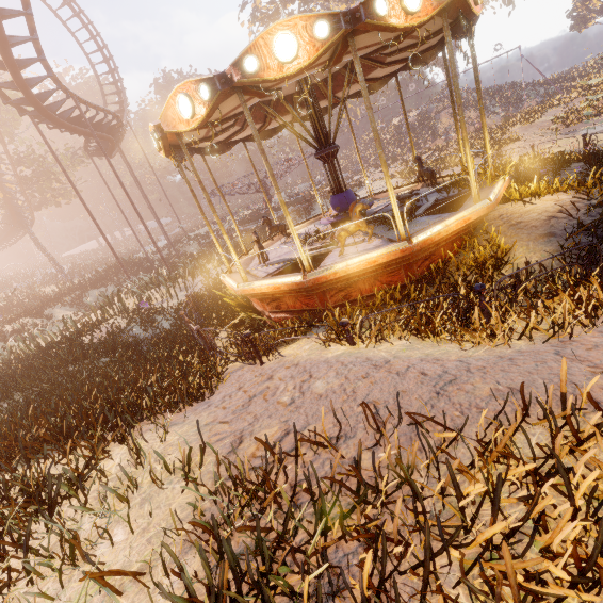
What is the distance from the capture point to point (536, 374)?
312 centimetres

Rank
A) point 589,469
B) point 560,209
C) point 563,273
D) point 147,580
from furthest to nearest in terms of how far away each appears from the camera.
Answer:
point 560,209
point 563,273
point 147,580
point 589,469

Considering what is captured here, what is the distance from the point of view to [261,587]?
183cm

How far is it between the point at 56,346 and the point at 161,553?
1192 cm

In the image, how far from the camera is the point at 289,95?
32.8 feet

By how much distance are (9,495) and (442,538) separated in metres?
4.57

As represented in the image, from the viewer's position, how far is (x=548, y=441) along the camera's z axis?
2.41m

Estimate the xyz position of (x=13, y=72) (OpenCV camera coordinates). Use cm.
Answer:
(-1030, -818, 1281)

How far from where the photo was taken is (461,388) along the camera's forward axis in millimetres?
3209

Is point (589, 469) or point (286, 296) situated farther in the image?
point (286, 296)

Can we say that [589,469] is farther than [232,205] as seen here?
No

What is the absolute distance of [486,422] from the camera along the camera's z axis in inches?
108

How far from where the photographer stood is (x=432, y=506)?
86.5 inches

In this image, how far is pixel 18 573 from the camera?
9.14 feet

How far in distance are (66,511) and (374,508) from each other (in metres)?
3.06

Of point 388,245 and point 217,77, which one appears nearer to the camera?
point 217,77

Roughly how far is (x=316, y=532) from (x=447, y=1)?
24.2 ft

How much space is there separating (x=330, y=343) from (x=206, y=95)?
4576 mm

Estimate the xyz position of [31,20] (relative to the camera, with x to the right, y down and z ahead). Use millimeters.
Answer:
(-9400, -9788, 12510)

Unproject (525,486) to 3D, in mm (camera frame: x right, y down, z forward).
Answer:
(1458, 1200, 2132)

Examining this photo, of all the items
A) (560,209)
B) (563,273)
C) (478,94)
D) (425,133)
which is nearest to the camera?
(563,273)

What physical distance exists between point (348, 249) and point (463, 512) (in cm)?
636

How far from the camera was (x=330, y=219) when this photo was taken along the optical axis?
9272mm
